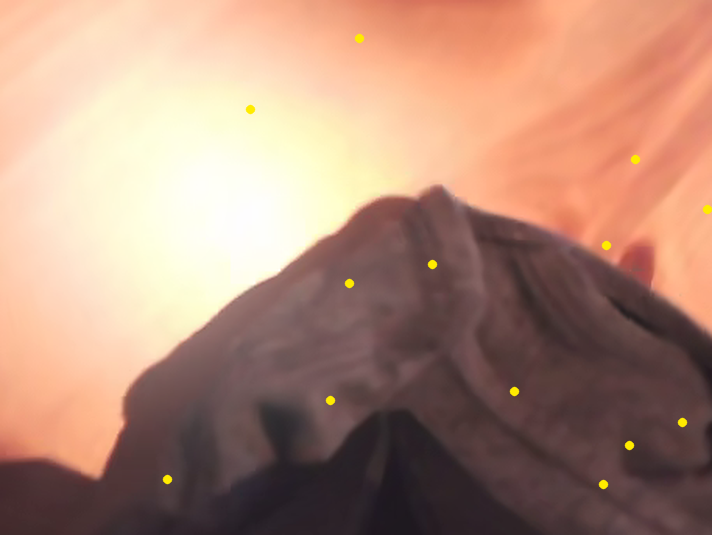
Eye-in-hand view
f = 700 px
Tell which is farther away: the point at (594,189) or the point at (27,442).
the point at (594,189)

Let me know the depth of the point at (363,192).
~138 mm

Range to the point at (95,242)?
~119 mm

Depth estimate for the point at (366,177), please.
~138 mm

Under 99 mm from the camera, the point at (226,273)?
no

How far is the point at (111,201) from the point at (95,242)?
~7 mm

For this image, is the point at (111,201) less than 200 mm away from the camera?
yes

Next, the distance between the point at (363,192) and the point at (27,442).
~73 mm

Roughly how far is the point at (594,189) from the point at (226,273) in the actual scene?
~86 mm

